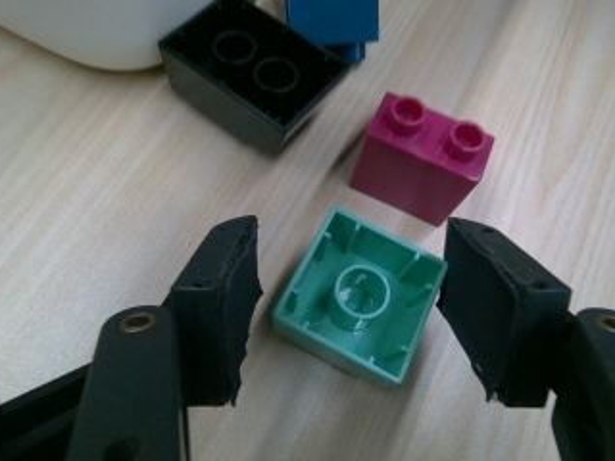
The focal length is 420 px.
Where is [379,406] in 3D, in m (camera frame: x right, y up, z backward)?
(0.019, -0.046, -0.108)

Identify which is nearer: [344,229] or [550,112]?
[344,229]

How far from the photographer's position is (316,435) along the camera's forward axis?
10.5 cm

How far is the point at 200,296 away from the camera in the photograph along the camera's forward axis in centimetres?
7.1

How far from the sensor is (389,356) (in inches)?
3.73

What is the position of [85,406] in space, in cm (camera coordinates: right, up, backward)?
(-2.7, -2.2, -5.2)

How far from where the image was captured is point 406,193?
12.2 centimetres

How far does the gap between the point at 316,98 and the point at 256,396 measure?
0.08 meters

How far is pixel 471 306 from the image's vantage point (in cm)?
8.1

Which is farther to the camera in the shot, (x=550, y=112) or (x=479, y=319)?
(x=550, y=112)

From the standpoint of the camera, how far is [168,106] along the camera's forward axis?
0.461 feet

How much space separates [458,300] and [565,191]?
0.08 meters

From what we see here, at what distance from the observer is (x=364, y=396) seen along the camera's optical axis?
0.358 ft

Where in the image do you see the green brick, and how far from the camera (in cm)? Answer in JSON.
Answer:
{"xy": [358, 296], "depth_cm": 10.6}

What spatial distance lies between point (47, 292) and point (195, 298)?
0.07 metres

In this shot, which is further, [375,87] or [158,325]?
[375,87]

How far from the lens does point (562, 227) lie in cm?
13.3

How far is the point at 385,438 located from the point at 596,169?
0.383 feet
